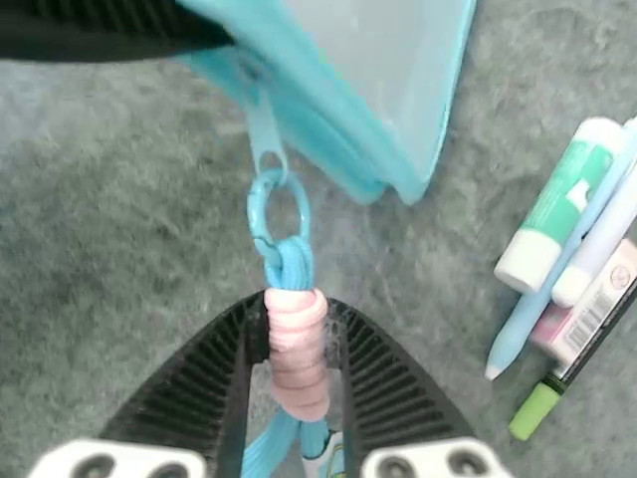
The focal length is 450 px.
the spot at pixel (69, 275) observed depth: 18.5cm
real distance the spot at pixel (551, 81) to the spot at pixel (20, 365): 26.4cm
the spot at pixel (146, 324) distance to camera: 18.7cm
the spot at pixel (607, 391) depth from viewpoint: 21.1cm
the spot at pixel (86, 99) z-depth: 18.8cm
the spot at pixel (67, 98) depth estimate: 18.7cm
the spot at pixel (146, 324) to the spot at pixel (607, 391) straight line: 21.1cm
distance camera to the spot at pixel (20, 365): 18.1cm
